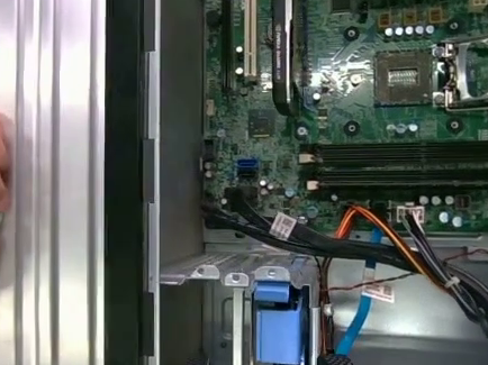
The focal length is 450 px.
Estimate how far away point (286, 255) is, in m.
0.32
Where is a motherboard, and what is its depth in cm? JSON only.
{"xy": [366, 84], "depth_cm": 34.7}
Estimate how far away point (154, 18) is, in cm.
22.2
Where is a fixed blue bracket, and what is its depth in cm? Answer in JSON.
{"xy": [278, 300], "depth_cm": 21.6}
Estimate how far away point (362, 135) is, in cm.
34.7
